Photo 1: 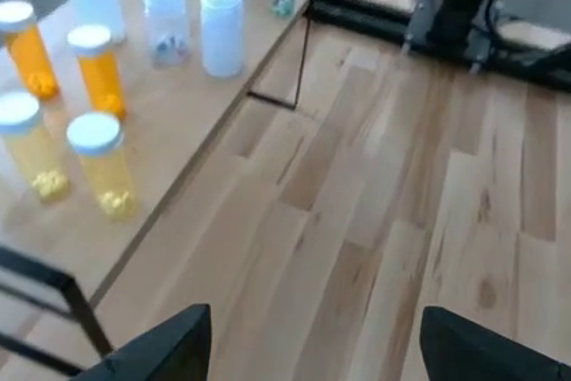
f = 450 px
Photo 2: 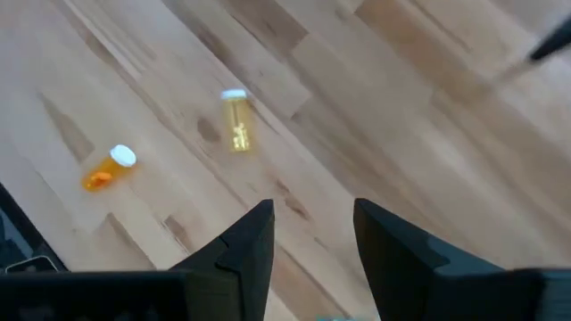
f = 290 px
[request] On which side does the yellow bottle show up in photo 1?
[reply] left
